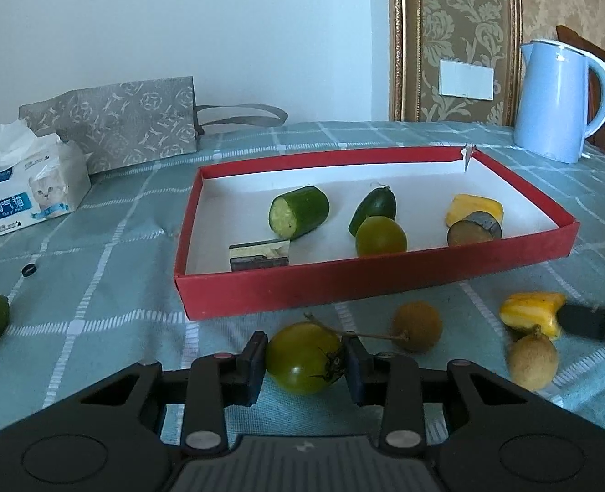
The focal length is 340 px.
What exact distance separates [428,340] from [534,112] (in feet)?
1.939

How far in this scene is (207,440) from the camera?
0.058 metres

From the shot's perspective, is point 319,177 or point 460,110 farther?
point 460,110

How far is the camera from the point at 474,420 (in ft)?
0.194

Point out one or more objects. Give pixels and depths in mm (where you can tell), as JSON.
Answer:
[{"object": "dried stem", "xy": [354, 334]}, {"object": "white floor", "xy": [323, 241], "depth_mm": 262}, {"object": "teal checked cloth", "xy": [103, 274], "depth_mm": 237}, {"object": "pale blue kettle", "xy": [558, 100], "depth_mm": 458}]

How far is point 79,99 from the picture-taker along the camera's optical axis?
39.0 cm

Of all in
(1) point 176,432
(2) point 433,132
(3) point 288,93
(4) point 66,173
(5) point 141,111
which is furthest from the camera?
(3) point 288,93

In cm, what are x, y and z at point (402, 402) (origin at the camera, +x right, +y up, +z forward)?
(2.4, -3.7, 7.2)

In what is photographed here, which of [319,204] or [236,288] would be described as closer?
[236,288]

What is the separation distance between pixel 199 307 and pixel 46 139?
32.5 cm

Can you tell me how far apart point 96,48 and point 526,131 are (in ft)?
3.078

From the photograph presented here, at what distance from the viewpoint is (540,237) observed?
0.210 meters

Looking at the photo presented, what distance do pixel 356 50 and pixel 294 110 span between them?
21.7cm

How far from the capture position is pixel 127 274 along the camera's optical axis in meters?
0.235

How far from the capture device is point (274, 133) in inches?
21.95

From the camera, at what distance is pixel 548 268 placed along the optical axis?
22.6 centimetres

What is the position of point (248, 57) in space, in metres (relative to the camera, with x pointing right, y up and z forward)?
(-0.124, 0.430, 0.684)

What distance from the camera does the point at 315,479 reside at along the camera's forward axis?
0.049m
